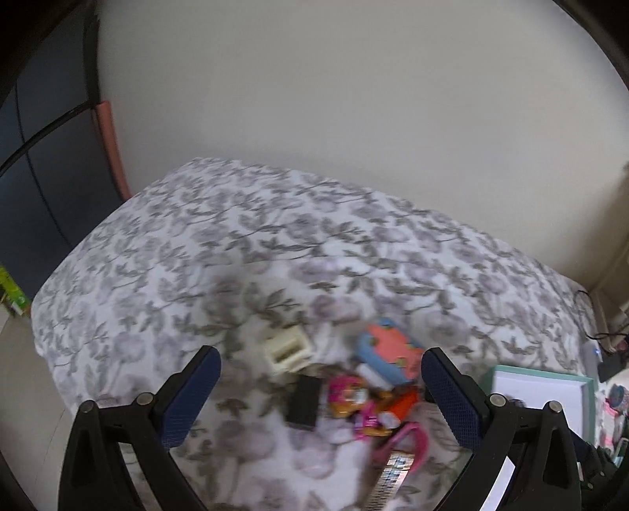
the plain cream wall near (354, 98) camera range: 40.4 centimeters
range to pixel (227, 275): 33.9 centimeters
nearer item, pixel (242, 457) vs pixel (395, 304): pixel (242, 457)
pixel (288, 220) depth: 43.2 centimeters
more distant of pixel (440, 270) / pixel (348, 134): pixel (348, 134)
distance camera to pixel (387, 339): 23.7 centimeters
